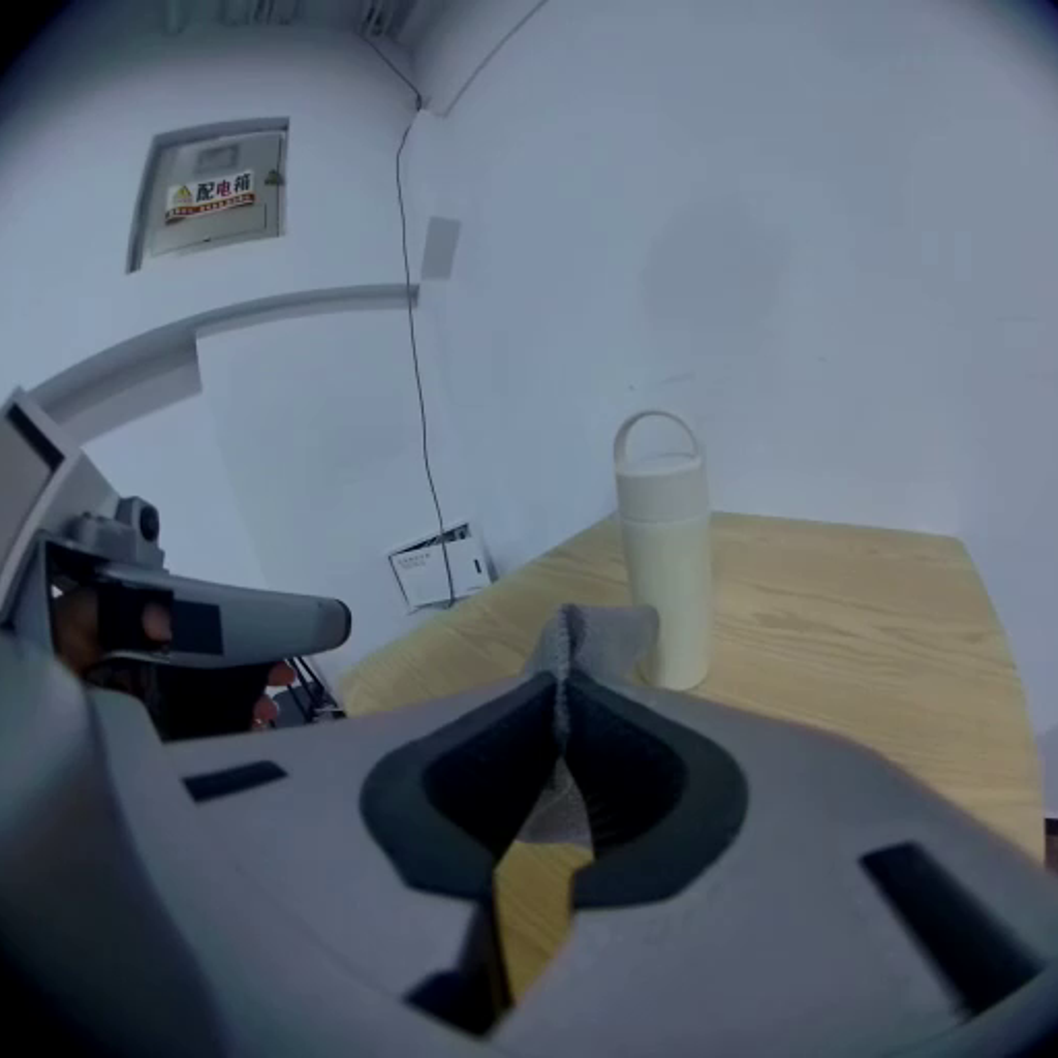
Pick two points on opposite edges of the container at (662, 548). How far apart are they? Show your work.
True span ≈ 5.4 cm
Opposite edges: (625, 552), (710, 547)
Span in the image = sqrt((710 - 625)^2 + (552 - 547)^2) = 85 px
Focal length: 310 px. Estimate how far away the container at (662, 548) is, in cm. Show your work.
Depth = focal length * true span / span in the image = 310 * 5.4 / 85 = 19.7 cm
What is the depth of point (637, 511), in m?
0.184
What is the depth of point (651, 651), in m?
0.220
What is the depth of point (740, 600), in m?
0.306
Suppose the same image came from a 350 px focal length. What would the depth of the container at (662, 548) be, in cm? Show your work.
Depth = focal length * true span / span in the image = 350 * 5.4 / 85 = 22.2 cm
